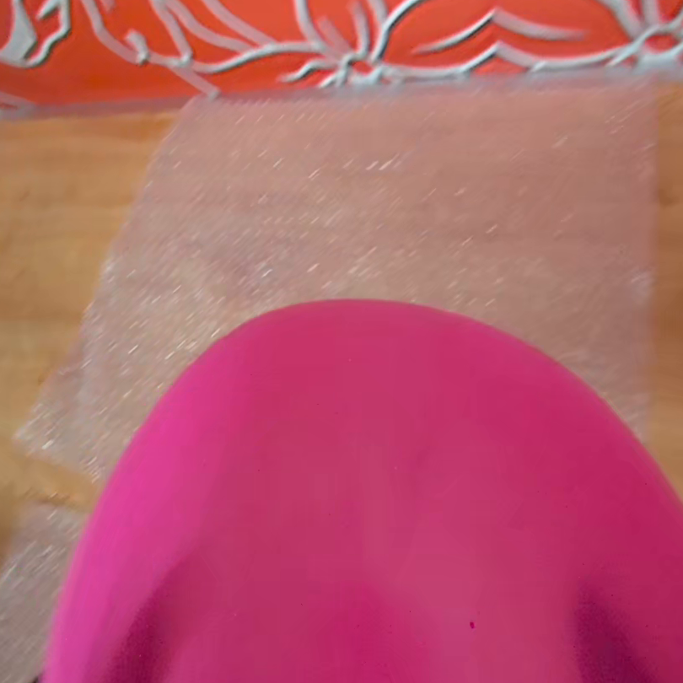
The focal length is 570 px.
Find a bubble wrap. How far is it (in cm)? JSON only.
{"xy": [470, 201], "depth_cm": 40.1}
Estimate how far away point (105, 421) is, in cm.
40.5
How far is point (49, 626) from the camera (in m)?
0.35
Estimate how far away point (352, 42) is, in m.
0.47
